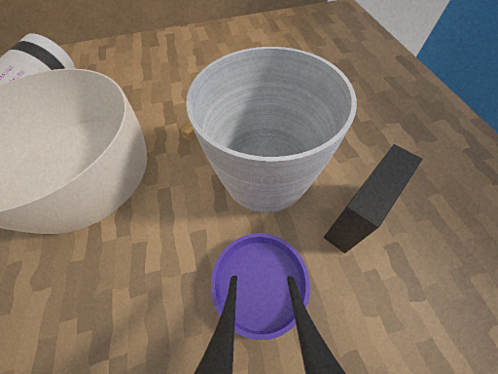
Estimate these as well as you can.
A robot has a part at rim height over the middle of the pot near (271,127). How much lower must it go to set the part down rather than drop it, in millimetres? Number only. 90
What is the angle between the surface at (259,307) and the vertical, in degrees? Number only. 90
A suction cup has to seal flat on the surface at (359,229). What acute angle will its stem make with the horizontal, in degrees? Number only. 0
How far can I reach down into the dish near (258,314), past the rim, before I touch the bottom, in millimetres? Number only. 11
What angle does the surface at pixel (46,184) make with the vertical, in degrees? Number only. 90
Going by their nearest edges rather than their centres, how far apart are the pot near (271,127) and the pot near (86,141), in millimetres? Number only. 62
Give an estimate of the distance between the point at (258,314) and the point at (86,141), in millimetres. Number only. 245
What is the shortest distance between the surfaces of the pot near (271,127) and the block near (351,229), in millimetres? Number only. 26
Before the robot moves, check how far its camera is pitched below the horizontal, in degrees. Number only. 60
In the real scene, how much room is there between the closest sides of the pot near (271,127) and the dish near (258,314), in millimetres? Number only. 21
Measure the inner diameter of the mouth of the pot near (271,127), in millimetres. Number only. 99
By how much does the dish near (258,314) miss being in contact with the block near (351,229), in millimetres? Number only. 29
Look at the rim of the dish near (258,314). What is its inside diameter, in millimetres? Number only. 64
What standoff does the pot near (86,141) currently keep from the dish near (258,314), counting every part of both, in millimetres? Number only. 102
